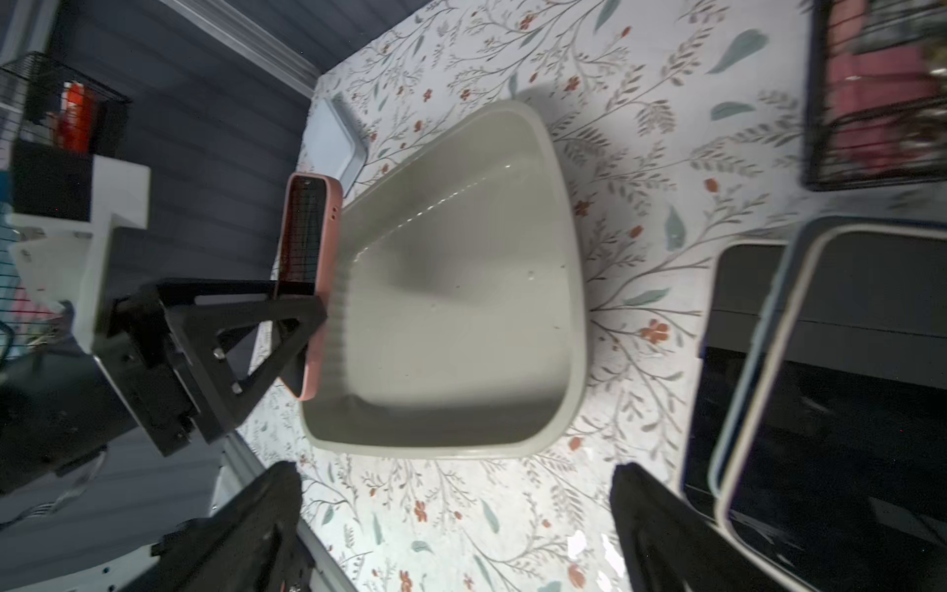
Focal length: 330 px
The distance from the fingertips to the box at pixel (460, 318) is 0.242 meters.
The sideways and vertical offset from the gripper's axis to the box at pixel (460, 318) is 0.001 meters left and 0.086 meters down.
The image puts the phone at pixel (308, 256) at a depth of 0.224 meters.
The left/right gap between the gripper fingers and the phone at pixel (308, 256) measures 0.104 meters left.
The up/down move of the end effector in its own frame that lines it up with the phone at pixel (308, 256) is 0.007 meters up.
